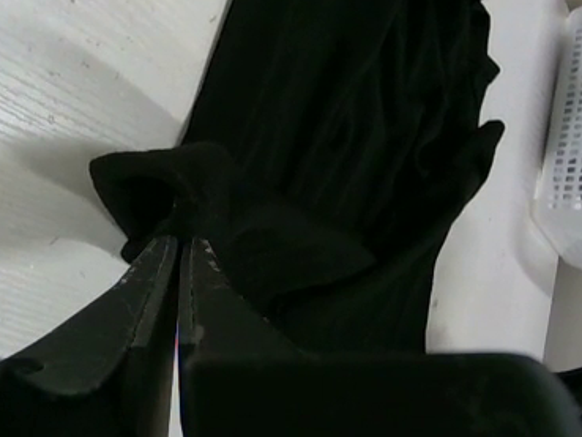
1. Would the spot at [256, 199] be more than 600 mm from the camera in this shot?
No
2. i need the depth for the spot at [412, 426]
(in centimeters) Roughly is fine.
It's roughly 3 cm from the lens.
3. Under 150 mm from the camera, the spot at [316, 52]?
No
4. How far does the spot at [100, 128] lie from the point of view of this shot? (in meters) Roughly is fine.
0.24 m, roughly.
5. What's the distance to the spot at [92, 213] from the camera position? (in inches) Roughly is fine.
About 9 in.
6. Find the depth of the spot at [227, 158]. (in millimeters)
That's 281 mm.
